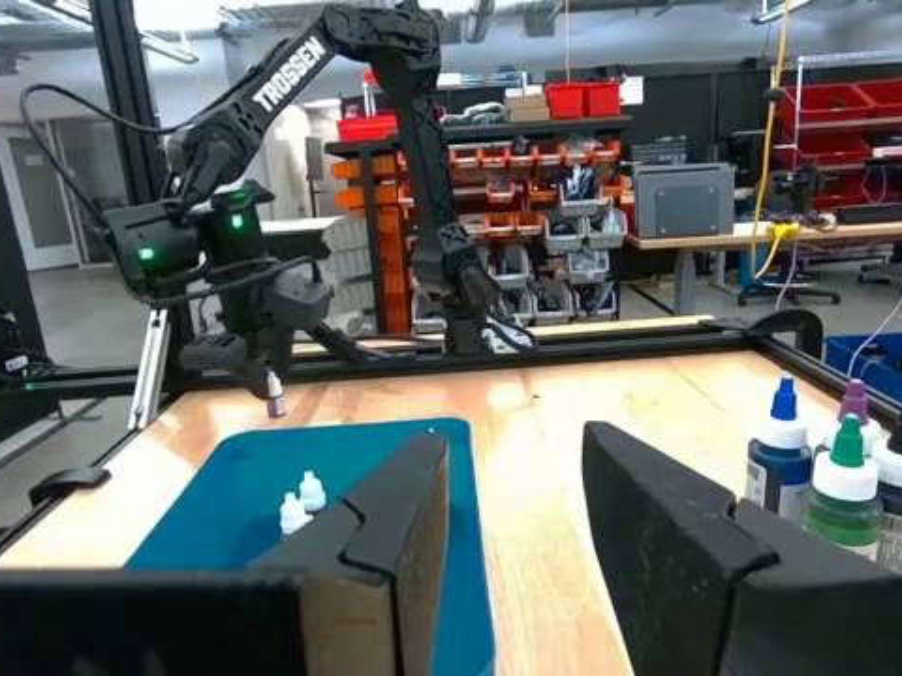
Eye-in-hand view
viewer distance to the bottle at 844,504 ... 0.292 m
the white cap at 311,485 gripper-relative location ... left: 0.122 m, then down: 0.199 m, then forward: 0.280 m
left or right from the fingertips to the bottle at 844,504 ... right
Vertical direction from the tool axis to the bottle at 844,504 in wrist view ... down
